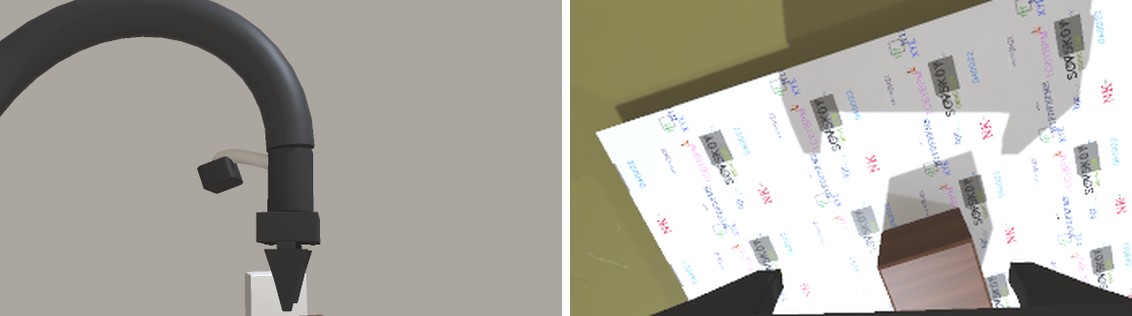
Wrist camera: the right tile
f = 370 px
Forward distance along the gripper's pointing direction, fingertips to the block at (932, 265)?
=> 1.2 cm.
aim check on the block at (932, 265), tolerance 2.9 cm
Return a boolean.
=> True
